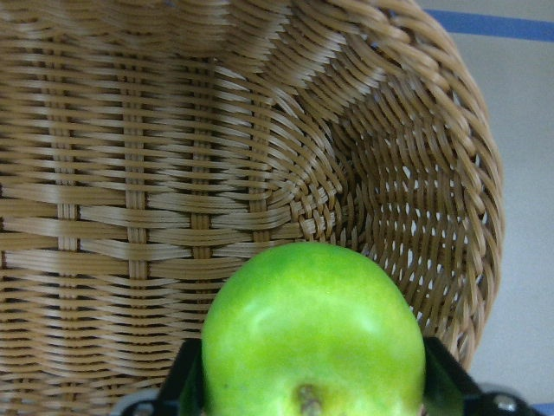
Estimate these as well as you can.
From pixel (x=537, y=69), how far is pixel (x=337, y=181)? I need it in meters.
0.136 meters
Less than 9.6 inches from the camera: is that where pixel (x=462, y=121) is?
yes
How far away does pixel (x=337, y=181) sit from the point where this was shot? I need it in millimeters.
208 millimeters
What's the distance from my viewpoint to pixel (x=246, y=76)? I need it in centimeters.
19.1 centimeters
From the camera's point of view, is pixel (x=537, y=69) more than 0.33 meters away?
no
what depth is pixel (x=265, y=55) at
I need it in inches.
7.0 inches
